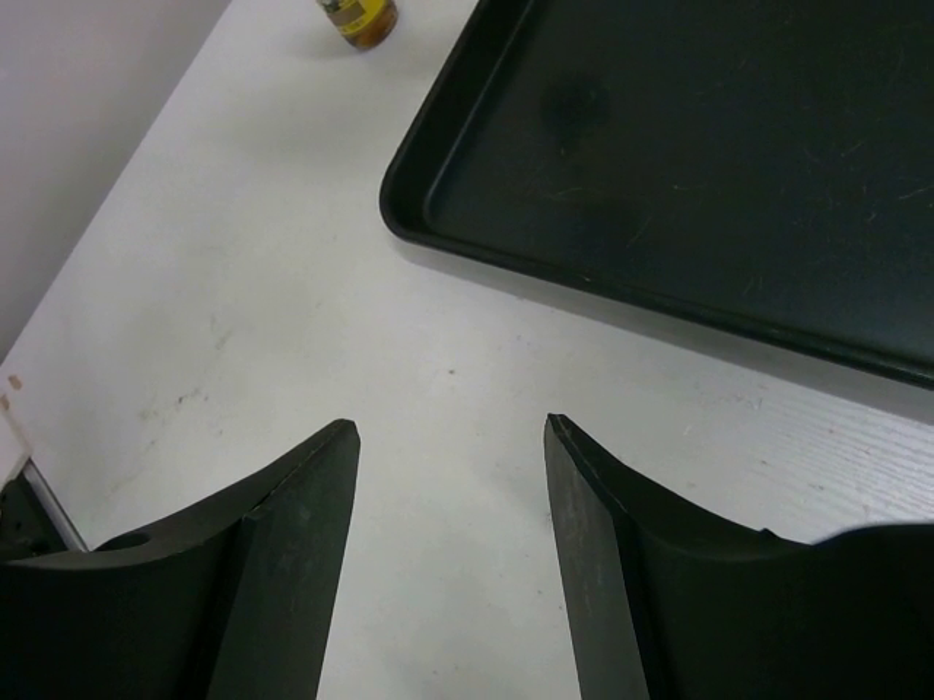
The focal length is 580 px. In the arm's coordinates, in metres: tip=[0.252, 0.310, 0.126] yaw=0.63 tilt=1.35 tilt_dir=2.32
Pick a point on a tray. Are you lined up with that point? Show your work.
Tray: at (686, 162)
Where the gripper would land if lowered straight down: (582, 500)
Offset right in the picture ≈ 0.067 m
Offset up in the picture ≈ 0.144 m
Picture right, in the arm's axes = (cos(yaw), sin(yaw)) = (cos(0.63), sin(0.63)) = (0.808, 0.589)
Picture up, in the arm's axes = (-sin(yaw), cos(yaw)) = (-0.589, 0.808)
Move = offset right · picture right + offset up · picture up = 0.067 · (0.808, 0.589) + 0.144 · (-0.589, 0.808) = (-0.031, 0.156) m
Goal = tip + move = (0.252, 0.310) + (-0.031, 0.156) = (0.221, 0.466) m
Length of the move = √((-0.031)² + 0.156²) = 0.159 m
Lined up (within 0.02 m)? 0.159 ≥ 0.02, so no
